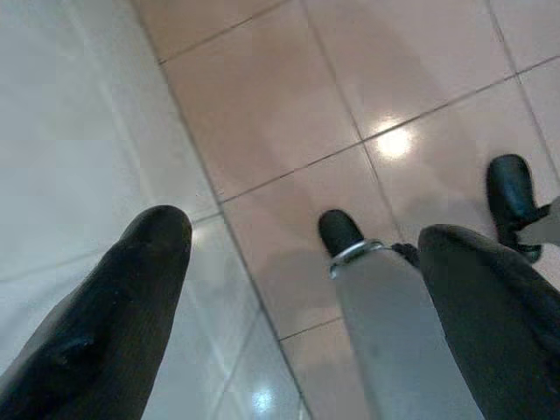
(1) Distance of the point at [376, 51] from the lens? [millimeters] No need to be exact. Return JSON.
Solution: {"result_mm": 634}
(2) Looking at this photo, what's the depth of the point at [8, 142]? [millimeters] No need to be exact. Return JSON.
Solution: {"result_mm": 281}
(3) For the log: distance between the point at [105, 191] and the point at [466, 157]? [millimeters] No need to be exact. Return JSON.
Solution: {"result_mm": 587}
